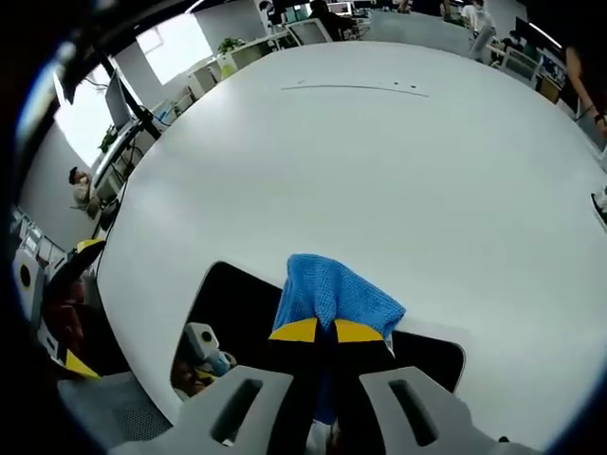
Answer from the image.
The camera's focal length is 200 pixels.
- Can you measure the surface at (227,160) to the surface at (359,76)? In millimeters, please. Answer in a sentence.
- The vector from the surface at (227,160) to the surface at (359,76) has a length of 330 mm.
- Give me the range from the camera to the surface at (244,105). In millimeters, please. Answer in a sentence.
- In this image, the depth of the surface at (244,105) is roughly 360 mm.
- Where along the depth axis is the surface at (227,160), counting from the camera? In millimeters, please. Answer in a sentence.
- Relative to the camera, the surface at (227,160) sits at a depth of 258 mm.
- Report the depth value at the surface at (303,164). In millimeters, please. Answer in a sentence.
- The surface at (303,164) has a depth from the camera of 215 mm.
- How far is the surface at (312,284) from me, looking through this camera? In millimeters, please. Answer in a sentence.
- Looking through the camera, the surface at (312,284) is about 119 mm away.
- What's the spatial distance between the surface at (312,284) and the surface at (303,164)? In millimeters, please. Answer in a sentence.
- The Euclidean distance from the surface at (312,284) to the surface at (303,164) measures 145 mm.
- For the log: distance between the surface at (456,135) and the surface at (244,105)? In millimeters, please. Answer in a sentence.
- A straight line from the surface at (456,135) to the surface at (244,105) would be 411 mm long.
- How far does the surface at (171,129) lie from the point of view of this shot? In millimeters, please. Answer in a sentence.
- The surface at (171,129) is at a depth of 480 mm.
